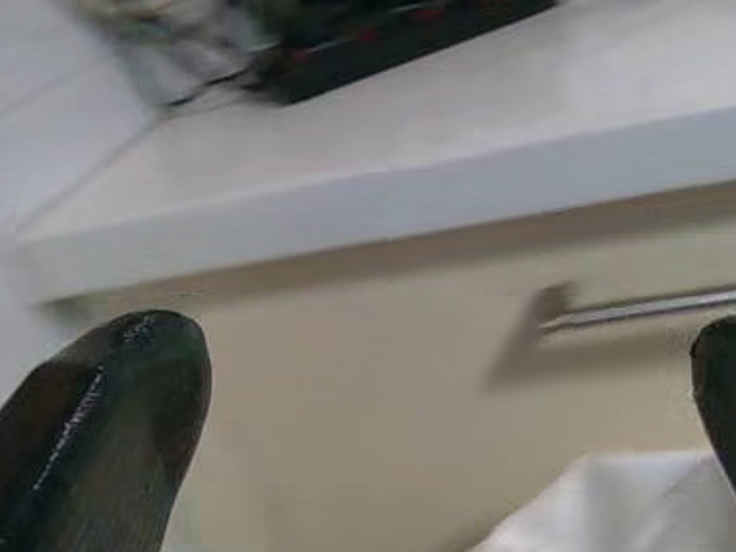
### Q: distance between the surface at (x=208, y=287) and the surface at (x=520, y=438)? A rough figure will do.
7 in

### What's the straight distance from the surface at (x=653, y=318) over to the surface at (x=475, y=188)? A rough figure will do.
4 in

### Find the distance between the surface at (x=53, y=8) and the surface at (x=490, y=148). A rough figure will do.
11 in

### Tell me the distance from the camera to the surface at (x=653, y=318). A rough figure will do.
14 in

### In this picture, how far from the camera is the surface at (x=490, y=148)? A rough figure will do.
13 in

### Can you tell if the surface at (x=520, y=438) is more than 11 in away from the camera?
yes

### For this image, is the camera closer to the surface at (x=475, y=188) or not, when compared with the surface at (x=171, y=293)?
yes

